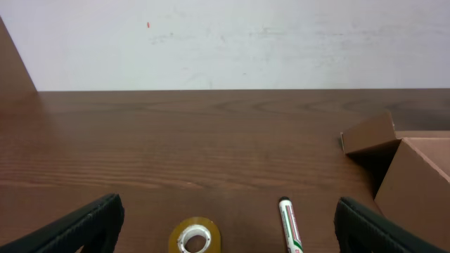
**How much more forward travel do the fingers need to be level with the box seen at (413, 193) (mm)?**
About 105 millimetres, forward only.

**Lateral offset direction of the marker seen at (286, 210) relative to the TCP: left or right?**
For the marker seen at (286, 210), it's right.

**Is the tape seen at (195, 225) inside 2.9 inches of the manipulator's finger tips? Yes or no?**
no

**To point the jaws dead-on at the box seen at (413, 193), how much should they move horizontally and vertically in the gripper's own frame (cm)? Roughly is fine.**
To line the gripper up with the box seen at (413, 193) in its own frame, it should move 19 centimetres to the right and 9 centimetres down.

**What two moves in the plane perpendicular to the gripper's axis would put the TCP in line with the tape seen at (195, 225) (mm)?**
The gripper should go 34 millimetres to the left and 137 millimetres down.

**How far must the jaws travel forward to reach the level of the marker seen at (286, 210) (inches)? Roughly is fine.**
Looks like 5 inches.

